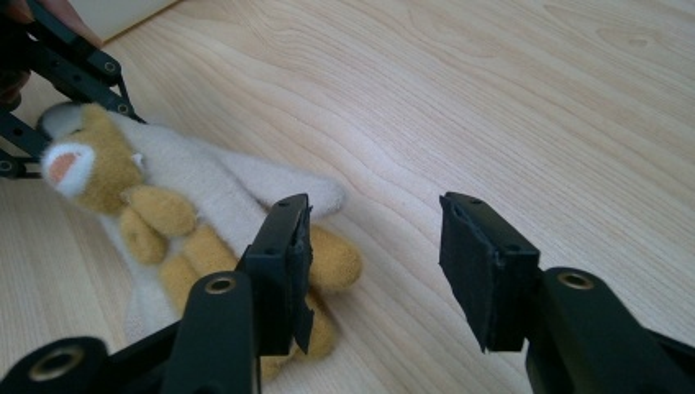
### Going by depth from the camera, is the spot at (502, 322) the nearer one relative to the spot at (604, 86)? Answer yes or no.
yes

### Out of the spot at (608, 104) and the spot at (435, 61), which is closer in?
the spot at (608, 104)

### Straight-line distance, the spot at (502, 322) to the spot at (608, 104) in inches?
about 7.4 in

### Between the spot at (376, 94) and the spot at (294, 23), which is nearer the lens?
the spot at (376, 94)

